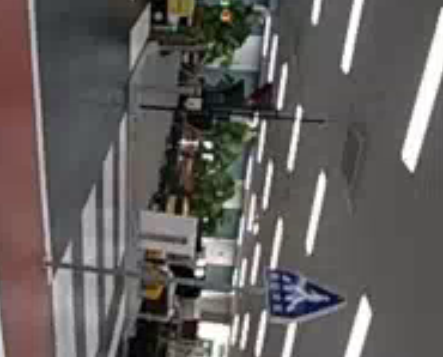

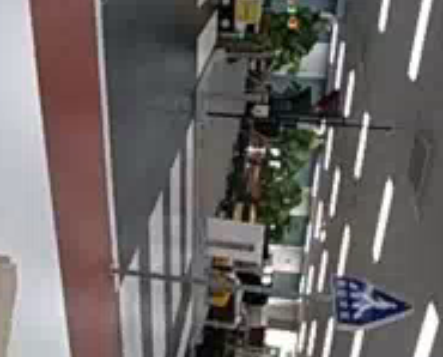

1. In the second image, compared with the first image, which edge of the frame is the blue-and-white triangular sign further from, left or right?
left
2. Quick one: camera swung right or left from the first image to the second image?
left
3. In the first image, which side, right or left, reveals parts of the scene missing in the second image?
right
